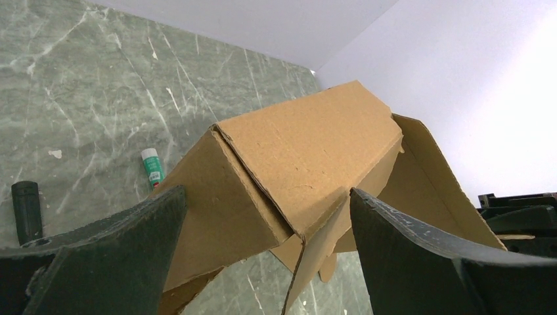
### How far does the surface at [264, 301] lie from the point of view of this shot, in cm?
~40 centimetres

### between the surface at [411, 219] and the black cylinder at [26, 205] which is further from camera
the black cylinder at [26, 205]

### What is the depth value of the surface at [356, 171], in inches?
~7 inches

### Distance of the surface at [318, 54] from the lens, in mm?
~930 millimetres

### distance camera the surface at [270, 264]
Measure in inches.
~17 inches

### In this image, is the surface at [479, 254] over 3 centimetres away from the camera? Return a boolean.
true

